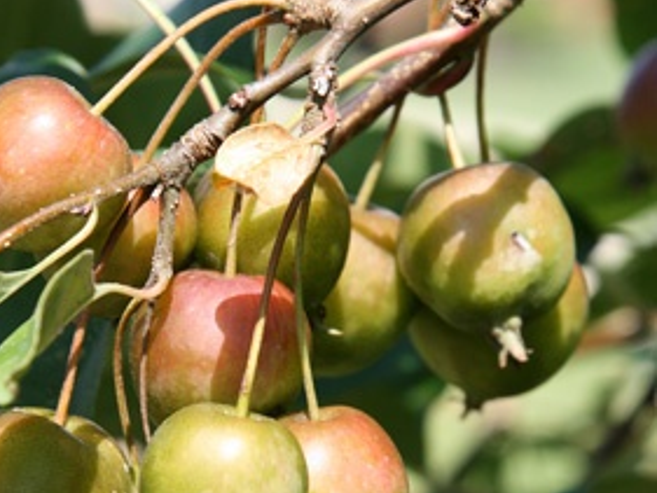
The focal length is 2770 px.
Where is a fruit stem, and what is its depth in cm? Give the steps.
Location: (302, 316)
Edges: (312, 178), (312, 419)
Size in pixels = 419 − 178 = 241 px
Actual size ≈ 4.0 cm
Distance = focal length × actual size / size in pixels = 2770 × 4.0 / 241 = 46.0 cm
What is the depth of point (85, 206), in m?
0.44
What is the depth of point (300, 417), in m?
0.47
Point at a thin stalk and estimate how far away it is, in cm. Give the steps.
Location: (267, 302)
Edges: (239, 414), (307, 181)
Size in pixels = √((307 − 239)² + (414 − 181)²) = 243 px
Actual size ≈ 3.9 cm
Distance = focal length × actual size / size in pixels = 2770 × 3.9 / 243 = 44.5 cm
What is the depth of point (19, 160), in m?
0.45
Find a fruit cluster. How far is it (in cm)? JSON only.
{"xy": [234, 367], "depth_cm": 45.5}
